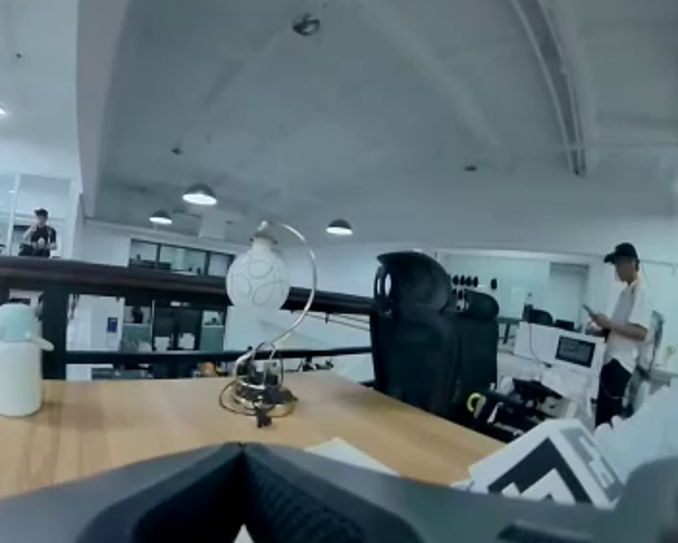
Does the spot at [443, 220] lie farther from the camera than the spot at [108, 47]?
Yes
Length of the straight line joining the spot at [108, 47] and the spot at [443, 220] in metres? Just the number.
5.669
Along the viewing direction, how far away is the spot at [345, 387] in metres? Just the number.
0.814
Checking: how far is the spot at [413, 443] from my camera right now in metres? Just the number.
0.535
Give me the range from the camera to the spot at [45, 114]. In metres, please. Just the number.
2.420
